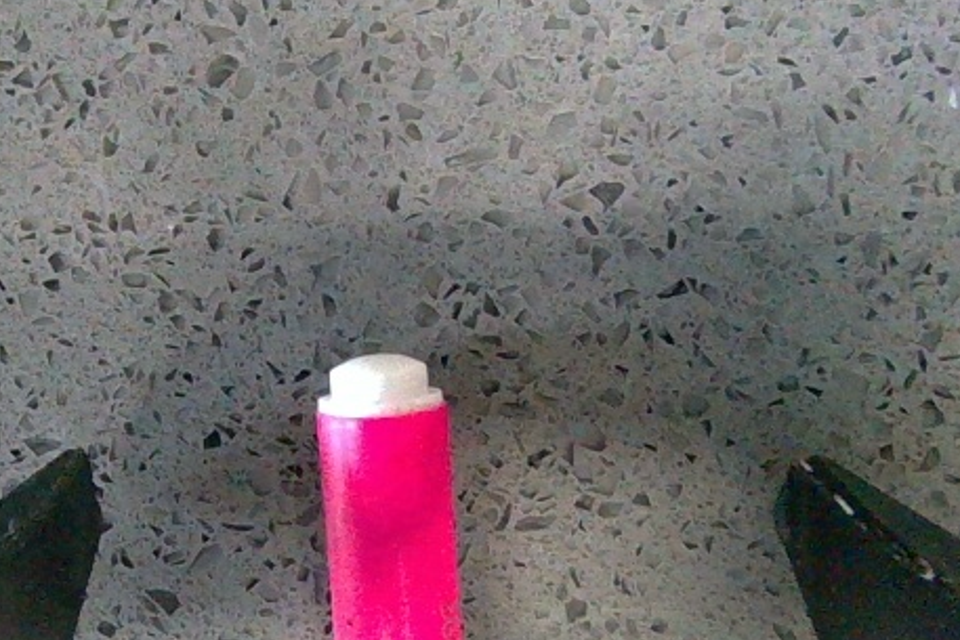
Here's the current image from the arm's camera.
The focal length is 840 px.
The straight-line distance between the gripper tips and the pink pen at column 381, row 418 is 1.2 cm.
